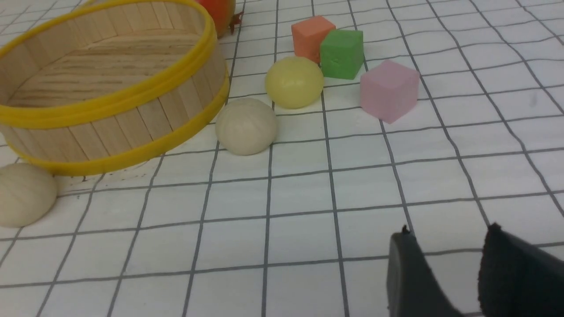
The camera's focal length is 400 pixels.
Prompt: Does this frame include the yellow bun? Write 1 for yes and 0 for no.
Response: 1

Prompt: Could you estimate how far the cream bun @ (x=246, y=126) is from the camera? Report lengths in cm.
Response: 32.4 centimeters

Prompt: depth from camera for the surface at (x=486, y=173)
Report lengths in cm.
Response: 28.8 centimeters

